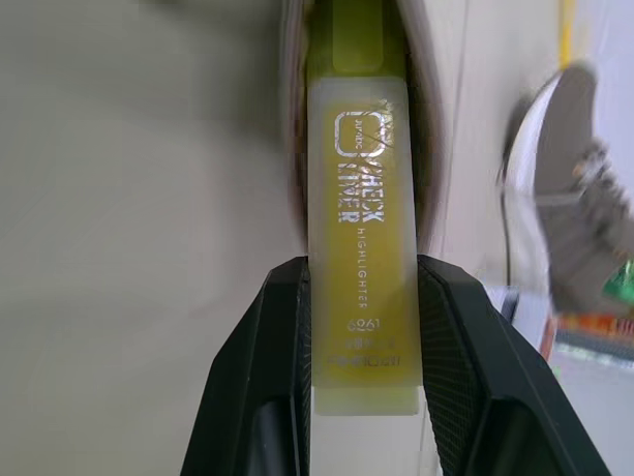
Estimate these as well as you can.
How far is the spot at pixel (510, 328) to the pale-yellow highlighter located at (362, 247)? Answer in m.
0.035
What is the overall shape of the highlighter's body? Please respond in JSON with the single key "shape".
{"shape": "elongated rectangular"}
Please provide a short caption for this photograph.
Robotic gripper holding a highlighter
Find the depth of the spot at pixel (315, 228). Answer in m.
0.092
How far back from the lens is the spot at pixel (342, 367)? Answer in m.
0.088
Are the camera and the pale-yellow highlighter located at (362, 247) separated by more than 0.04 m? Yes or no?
Yes
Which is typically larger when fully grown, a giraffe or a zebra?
A giraffe
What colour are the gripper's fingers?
Black
